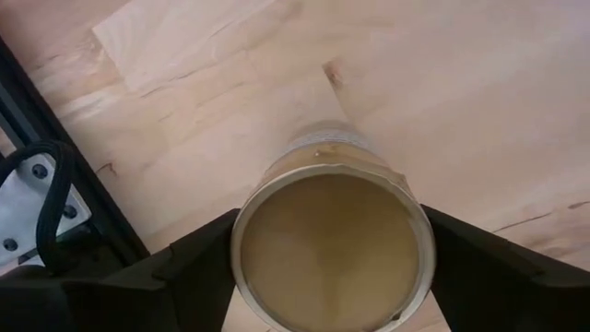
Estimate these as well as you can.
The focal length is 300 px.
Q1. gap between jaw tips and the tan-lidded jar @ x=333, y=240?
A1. 2.0 centimetres.

